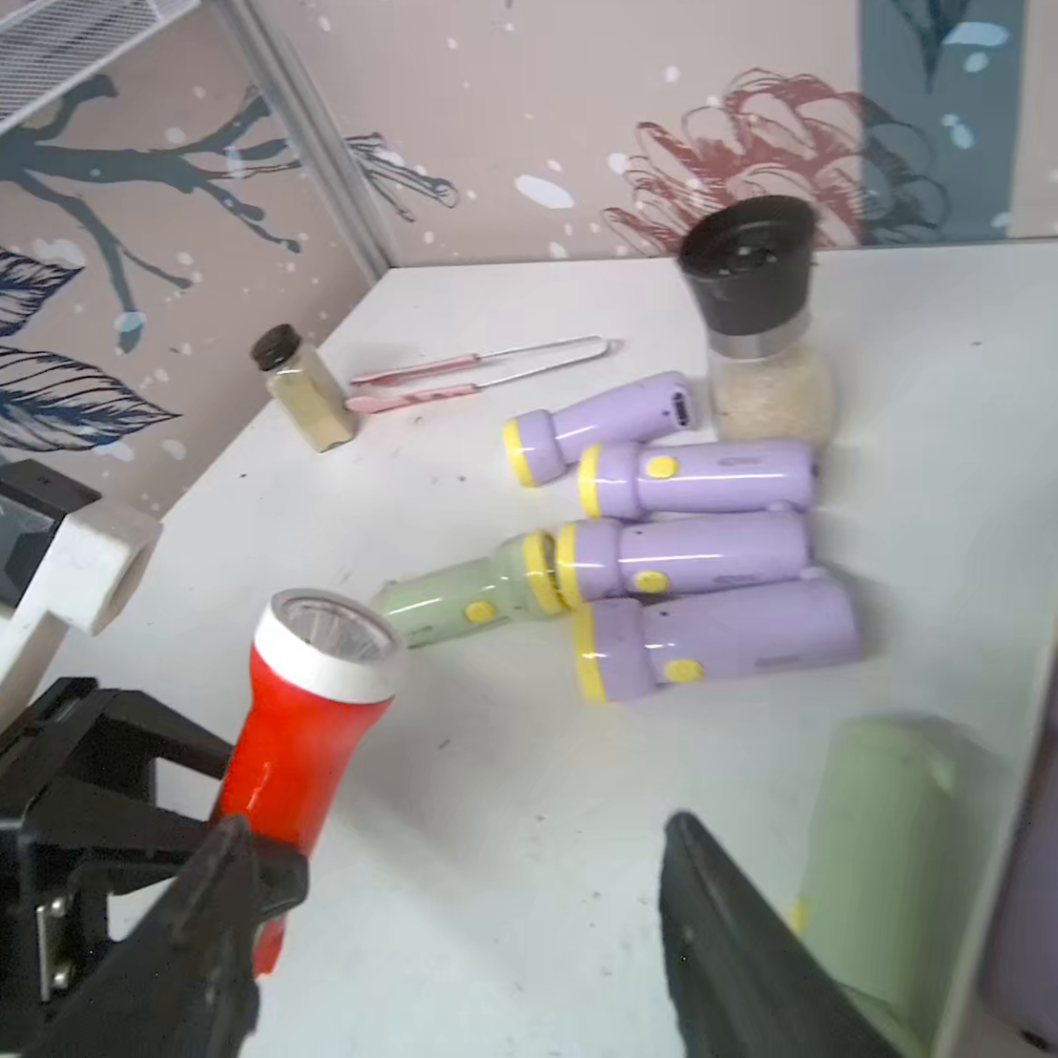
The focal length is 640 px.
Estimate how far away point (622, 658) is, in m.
0.296
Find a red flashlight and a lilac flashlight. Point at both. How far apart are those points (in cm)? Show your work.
Red flashlight: at (326, 662), depth ≈ 18.6 cm
Lilac flashlight: at (638, 411), depth ≈ 40.7 cm
Offset in the image plane ≈ 17.7 cm
Depth offset = 40.7 − 18.6 = 22.1 cm
Total distance = √(offset in the image plane² + depth offset²) = √(17.7² + 22.1²) = 28.3 cm
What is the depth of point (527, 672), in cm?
35.9
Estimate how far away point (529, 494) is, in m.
0.445
